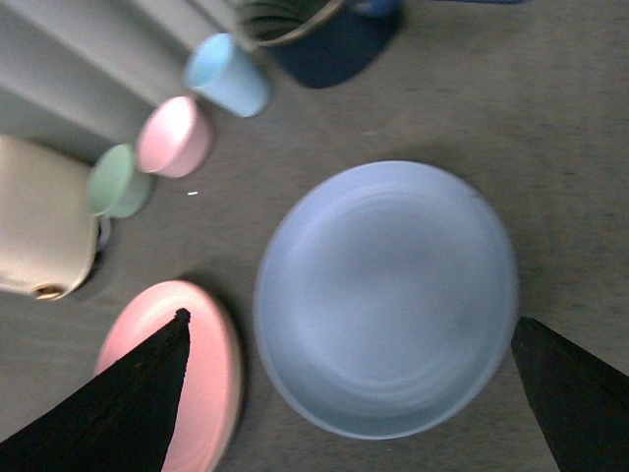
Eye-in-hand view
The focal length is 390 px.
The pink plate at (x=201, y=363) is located 34.8 centimetres from the end effector's fingertips.
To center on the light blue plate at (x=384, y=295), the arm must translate right.
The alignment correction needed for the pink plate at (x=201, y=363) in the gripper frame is 12.7 centimetres left and 24.5 centimetres down.
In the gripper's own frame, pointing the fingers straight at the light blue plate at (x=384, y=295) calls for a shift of 5.0 centimetres right and 13.3 centimetres down.
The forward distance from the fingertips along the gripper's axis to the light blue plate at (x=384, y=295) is 18.4 centimetres.
